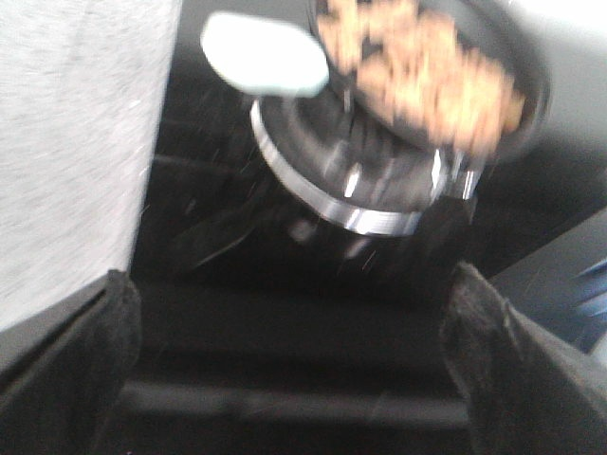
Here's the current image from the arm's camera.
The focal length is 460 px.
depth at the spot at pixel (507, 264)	353 mm
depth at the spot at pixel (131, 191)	272 mm
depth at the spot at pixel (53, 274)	237 mm
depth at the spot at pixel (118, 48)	316 mm
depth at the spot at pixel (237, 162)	307 mm
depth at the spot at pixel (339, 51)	289 mm
